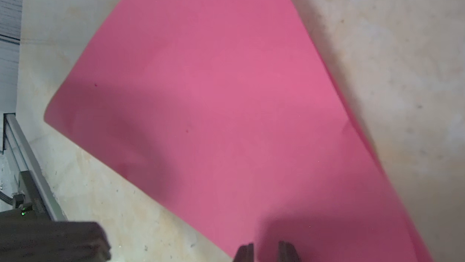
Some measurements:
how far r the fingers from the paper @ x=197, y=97 Distance is 65 millimetres.
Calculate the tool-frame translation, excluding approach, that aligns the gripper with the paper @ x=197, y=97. Move 32 millimetres to the left and 42 millimetres up.
